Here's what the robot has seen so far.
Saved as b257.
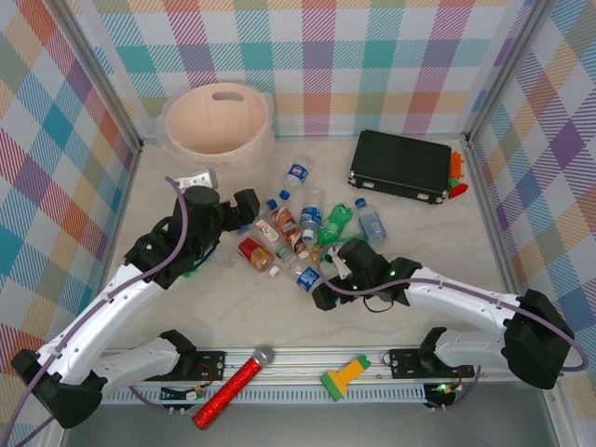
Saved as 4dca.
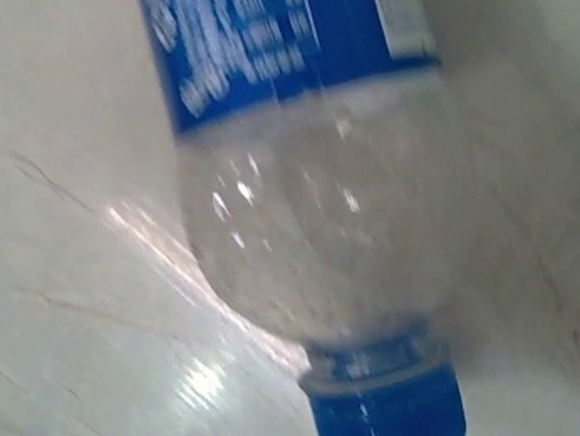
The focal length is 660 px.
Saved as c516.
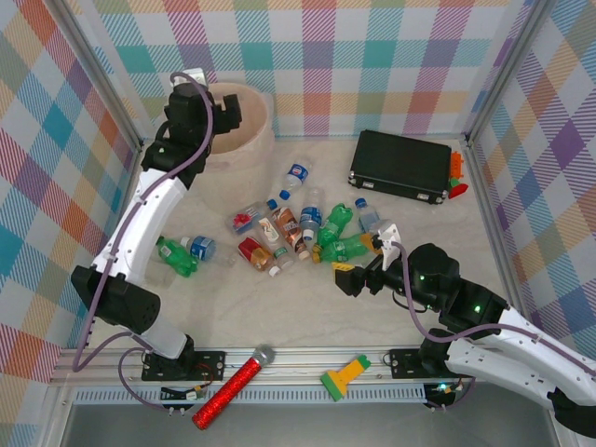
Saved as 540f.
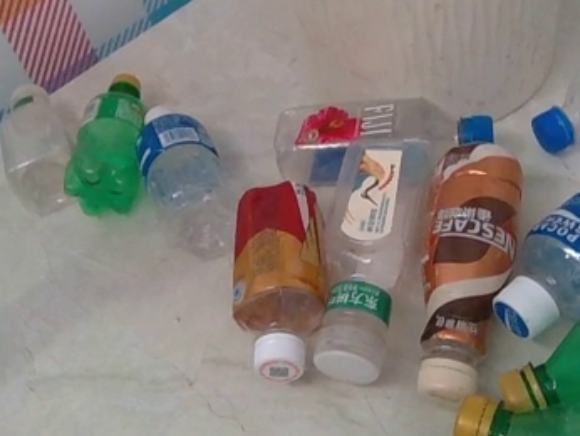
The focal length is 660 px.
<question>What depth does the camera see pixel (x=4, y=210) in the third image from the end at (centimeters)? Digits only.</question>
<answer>20.0</answer>
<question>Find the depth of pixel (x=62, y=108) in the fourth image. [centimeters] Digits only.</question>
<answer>70.6</answer>
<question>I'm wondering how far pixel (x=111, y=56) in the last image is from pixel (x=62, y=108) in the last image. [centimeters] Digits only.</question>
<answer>9.7</answer>
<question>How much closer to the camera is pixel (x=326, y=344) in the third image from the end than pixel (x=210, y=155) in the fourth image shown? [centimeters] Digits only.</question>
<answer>39.2</answer>
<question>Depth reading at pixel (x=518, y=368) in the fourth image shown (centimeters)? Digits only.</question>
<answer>38.9</answer>
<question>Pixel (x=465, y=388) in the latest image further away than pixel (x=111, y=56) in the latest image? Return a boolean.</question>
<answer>False</answer>
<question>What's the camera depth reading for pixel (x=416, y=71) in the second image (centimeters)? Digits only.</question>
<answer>11.7</answer>
